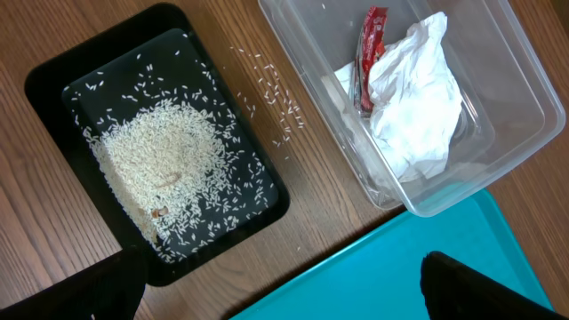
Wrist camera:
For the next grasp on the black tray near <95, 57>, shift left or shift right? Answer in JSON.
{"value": "left"}

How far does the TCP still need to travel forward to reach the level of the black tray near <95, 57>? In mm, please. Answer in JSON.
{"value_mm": 278}

